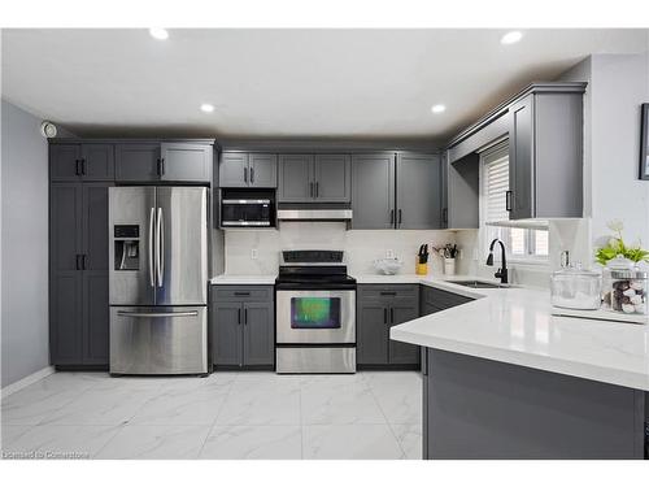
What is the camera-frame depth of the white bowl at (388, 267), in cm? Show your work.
Edge pixels: (374, 266), (401, 266)
True size parallel to the image plane ≈ 31.8 cm
Size in pixels = 401 − 374 = 27 px
Focal length ≈ 350 px
Distance = focal length × true size / size in pixels = 350 × 31.8 / 27 = 412.2 cm
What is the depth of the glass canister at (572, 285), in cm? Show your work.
Edge pixels: (550, 288), (600, 288)
True size parallel to the image plane ≈ 24.4 cm
Size in pixels = 600 − 550 = 50 px
Distance = focal length × true size / size in pixels = 350 × 24.4 / 50 = 170.8 cm
